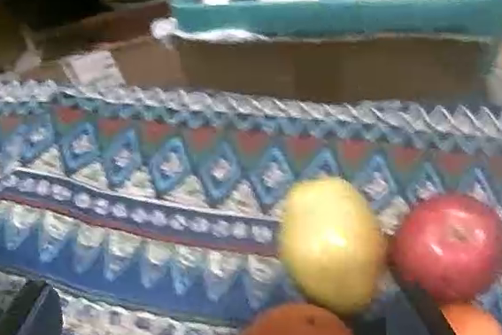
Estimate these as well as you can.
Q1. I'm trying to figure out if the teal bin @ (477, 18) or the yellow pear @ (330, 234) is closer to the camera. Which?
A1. the yellow pear

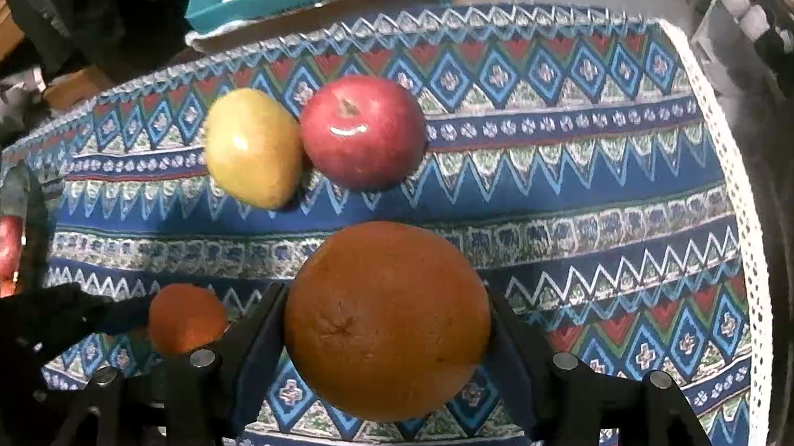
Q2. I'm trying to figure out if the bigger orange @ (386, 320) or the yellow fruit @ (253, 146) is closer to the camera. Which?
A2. the bigger orange

